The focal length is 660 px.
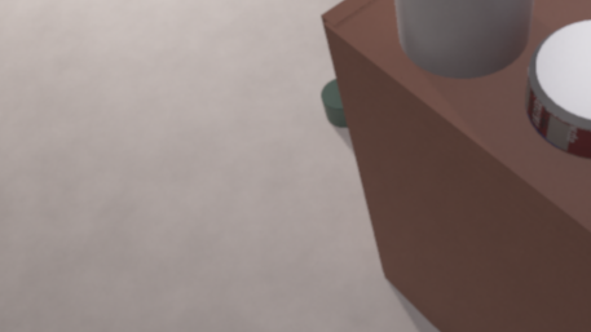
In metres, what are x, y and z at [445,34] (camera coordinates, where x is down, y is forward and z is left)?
(-0.079, 0.389, -0.090)

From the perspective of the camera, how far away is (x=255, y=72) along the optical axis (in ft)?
3.455

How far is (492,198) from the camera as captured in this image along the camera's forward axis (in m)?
0.414

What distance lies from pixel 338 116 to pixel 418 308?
0.306 metres

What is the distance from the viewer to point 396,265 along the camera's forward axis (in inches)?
28.46

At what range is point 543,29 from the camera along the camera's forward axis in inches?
16.76

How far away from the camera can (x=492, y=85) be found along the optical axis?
1.337ft

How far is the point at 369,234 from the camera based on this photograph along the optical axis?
0.847 meters

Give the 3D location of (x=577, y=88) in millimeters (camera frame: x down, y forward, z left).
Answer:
(-44, 350, -157)

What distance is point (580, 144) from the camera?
1.150 ft

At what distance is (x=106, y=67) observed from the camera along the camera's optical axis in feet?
3.690

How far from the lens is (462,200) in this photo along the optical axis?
45.7cm

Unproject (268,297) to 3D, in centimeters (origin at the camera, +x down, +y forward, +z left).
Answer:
(16.4, 82.8, 3.3)
